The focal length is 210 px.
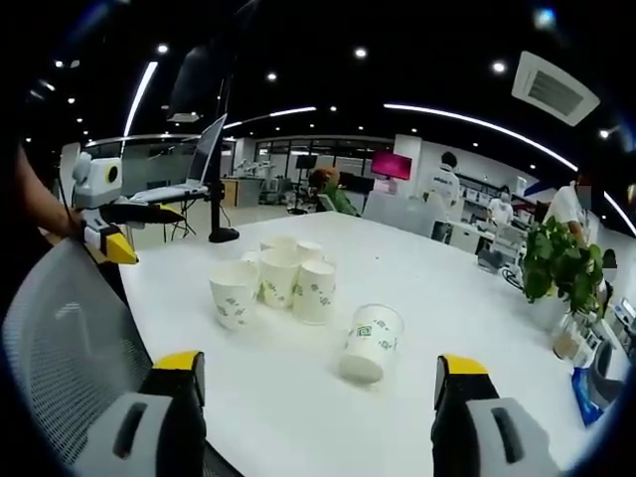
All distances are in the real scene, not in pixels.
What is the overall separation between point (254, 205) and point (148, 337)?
5.056 meters

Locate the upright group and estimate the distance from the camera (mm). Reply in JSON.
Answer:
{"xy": [280, 275], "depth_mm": 313}

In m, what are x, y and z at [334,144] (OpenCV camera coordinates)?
(0.427, -2.876, 4.938)

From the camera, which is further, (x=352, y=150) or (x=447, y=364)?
(x=352, y=150)

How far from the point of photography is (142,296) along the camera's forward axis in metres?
0.278

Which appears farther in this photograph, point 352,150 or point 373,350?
point 352,150

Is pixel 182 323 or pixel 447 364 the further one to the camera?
pixel 182 323

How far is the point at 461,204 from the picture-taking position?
2454 millimetres

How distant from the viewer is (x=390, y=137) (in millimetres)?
4531

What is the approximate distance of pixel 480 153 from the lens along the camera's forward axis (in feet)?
11.522

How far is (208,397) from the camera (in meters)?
0.161

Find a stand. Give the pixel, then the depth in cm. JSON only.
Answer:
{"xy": [216, 204], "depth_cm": 73.0}

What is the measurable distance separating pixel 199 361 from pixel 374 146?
18.523 ft

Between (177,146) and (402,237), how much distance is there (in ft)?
20.181

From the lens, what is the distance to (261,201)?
5.031 metres

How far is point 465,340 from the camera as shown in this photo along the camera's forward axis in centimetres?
29.2

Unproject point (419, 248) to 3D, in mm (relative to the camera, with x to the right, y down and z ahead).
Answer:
(440, -24, 833)

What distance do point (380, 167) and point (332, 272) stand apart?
3017 millimetres

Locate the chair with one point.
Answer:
(70, 338)

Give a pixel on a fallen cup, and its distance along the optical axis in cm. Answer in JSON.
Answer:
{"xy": [371, 343], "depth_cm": 20.9}

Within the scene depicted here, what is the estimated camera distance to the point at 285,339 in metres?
0.274
